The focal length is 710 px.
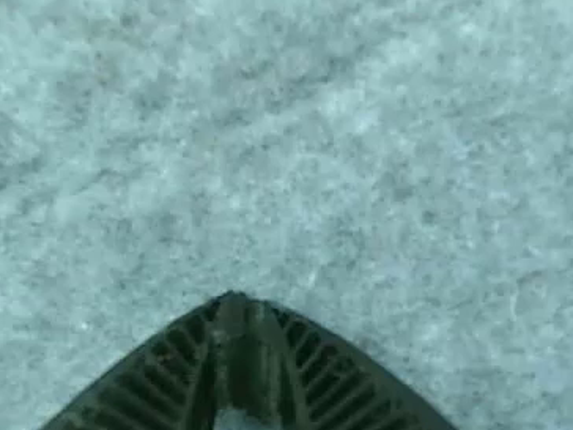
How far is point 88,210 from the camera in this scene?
11.9 cm

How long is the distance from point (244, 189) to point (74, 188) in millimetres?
28

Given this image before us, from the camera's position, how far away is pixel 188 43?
11.3 cm

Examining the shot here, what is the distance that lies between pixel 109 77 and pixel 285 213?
1.42 inches

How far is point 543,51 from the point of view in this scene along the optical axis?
0.107 metres

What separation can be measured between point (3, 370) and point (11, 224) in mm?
26

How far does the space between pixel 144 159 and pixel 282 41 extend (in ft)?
0.097

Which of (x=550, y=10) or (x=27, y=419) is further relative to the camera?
(x=27, y=419)

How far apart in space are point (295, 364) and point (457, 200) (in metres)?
0.036

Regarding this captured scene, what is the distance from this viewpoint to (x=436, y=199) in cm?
11.2

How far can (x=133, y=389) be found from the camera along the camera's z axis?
0.325 ft

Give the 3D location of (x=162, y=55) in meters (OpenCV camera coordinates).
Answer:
(-0.020, -0.026, 0.114)

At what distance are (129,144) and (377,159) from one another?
4.0cm

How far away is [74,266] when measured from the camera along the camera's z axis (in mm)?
121

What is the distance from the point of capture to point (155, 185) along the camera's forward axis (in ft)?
0.384

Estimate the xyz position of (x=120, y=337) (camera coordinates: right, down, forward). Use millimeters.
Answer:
(-28, 21, 122)

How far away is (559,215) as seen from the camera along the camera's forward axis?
11.0 centimetres

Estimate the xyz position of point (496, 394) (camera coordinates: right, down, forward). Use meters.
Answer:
(0.034, 0.029, 0.115)

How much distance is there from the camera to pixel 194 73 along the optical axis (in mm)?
114
